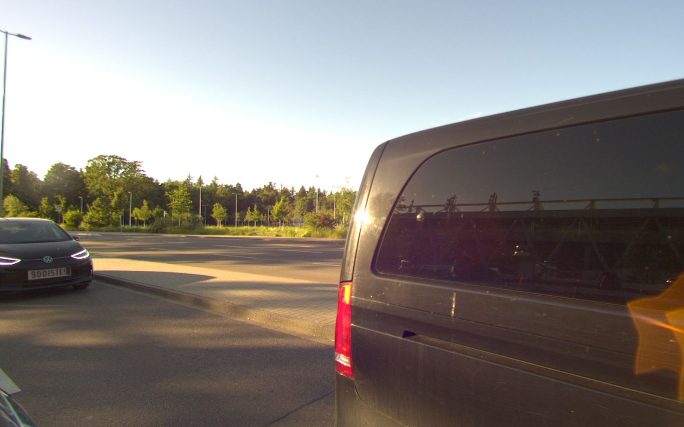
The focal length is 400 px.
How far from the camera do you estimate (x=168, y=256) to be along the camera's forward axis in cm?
1680

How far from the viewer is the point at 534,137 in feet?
4.06

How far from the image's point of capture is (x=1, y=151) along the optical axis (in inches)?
877

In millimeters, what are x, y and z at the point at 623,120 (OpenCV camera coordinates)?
(774, -248, 1122)

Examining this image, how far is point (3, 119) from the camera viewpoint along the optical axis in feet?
73.3

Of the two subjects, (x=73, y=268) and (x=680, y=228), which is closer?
(x=680, y=228)

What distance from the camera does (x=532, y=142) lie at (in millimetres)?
1306

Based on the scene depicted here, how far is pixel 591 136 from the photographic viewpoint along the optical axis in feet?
3.97

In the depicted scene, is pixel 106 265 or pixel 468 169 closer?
pixel 468 169

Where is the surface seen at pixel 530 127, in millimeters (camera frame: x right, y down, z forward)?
(607, -268, 1303)

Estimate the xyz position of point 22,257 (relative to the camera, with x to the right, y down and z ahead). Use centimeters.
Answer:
(-609, 82, 739)

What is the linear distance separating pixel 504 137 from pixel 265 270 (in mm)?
10765

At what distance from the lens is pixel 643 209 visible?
1.09 m

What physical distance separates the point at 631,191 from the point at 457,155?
528 millimetres

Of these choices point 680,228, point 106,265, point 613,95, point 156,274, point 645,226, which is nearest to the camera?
point 680,228

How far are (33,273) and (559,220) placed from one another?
29.8ft

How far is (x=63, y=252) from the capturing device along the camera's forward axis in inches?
310

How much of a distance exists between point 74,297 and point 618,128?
8.84 metres

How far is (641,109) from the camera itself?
111 centimetres

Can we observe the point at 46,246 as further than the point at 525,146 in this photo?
Yes

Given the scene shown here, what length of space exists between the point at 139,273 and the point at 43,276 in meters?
2.29

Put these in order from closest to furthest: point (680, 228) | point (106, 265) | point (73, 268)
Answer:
point (680, 228)
point (73, 268)
point (106, 265)

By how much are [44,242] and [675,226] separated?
9985mm
